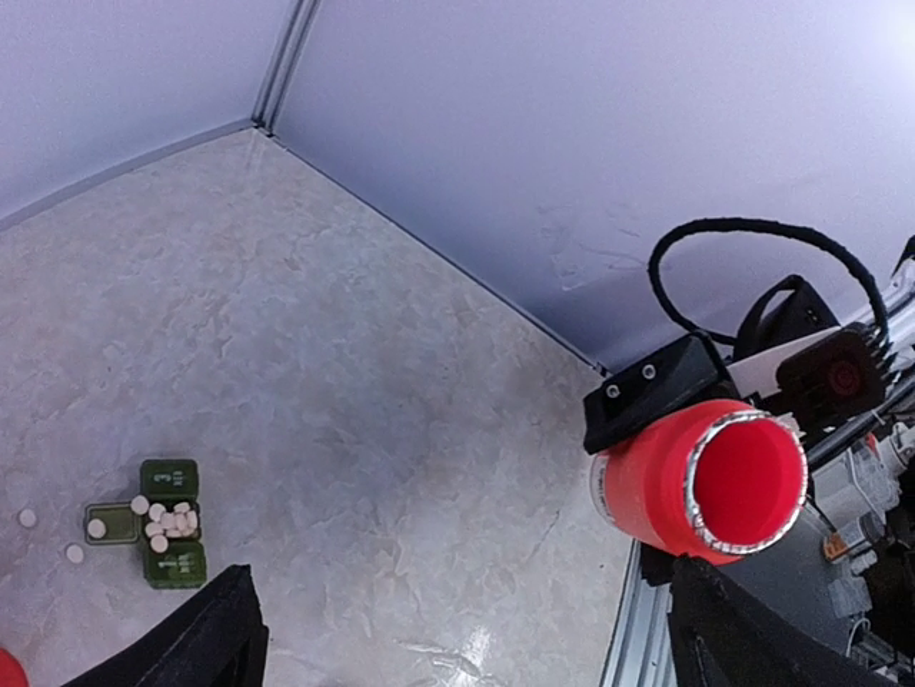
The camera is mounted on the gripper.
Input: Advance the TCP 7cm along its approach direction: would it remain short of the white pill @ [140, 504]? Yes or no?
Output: yes
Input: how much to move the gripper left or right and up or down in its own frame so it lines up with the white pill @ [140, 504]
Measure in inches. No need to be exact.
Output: 8in left and 5in down
